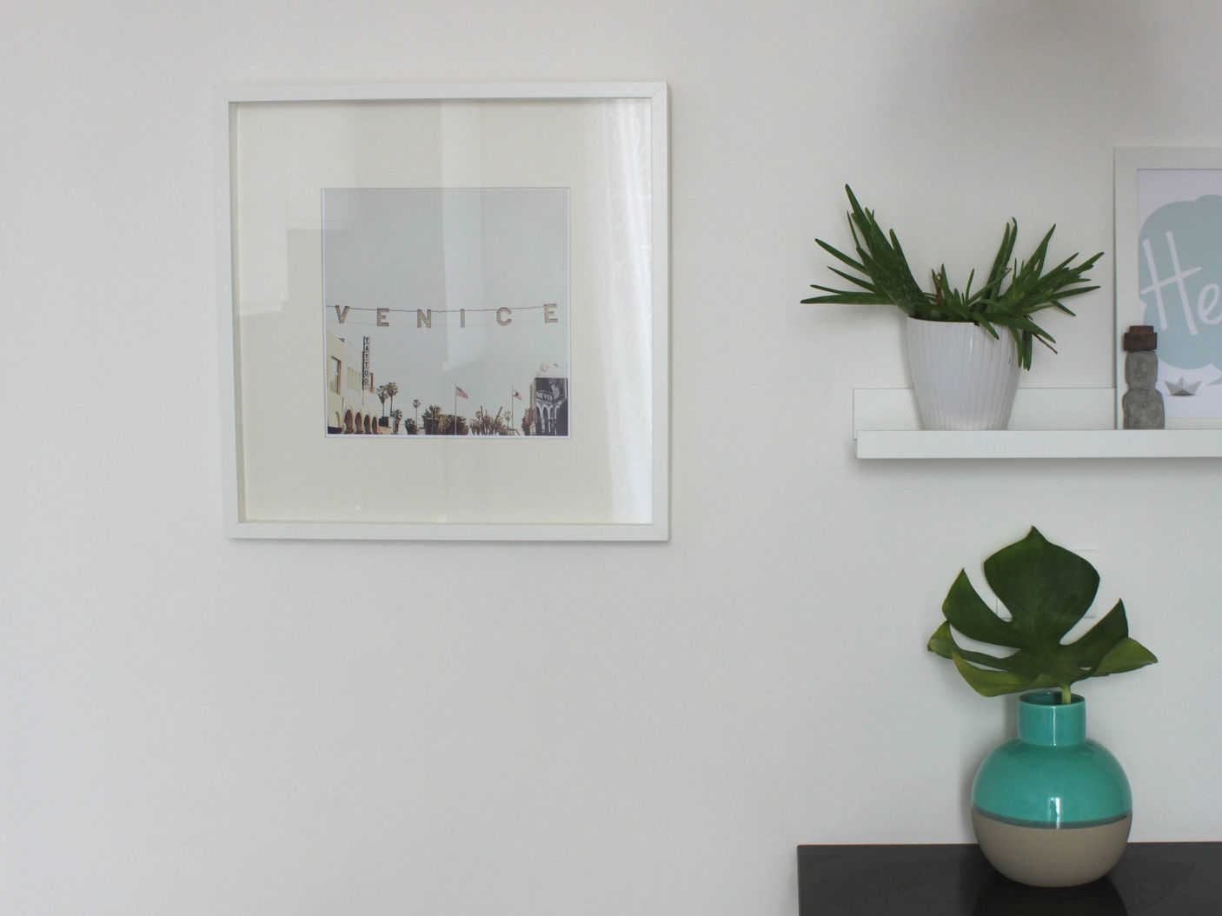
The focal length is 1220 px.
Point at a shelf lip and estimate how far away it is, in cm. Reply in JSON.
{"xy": [1108, 445], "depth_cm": 130.2}
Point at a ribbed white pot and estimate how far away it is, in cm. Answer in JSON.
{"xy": [962, 375], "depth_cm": 131.4}
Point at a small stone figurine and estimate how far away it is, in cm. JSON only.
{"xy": [1142, 380], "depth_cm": 135.0}
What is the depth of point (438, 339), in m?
1.399
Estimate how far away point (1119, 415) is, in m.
1.385
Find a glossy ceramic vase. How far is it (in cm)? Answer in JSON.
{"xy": [1052, 798], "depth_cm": 128.3}
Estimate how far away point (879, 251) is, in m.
1.325
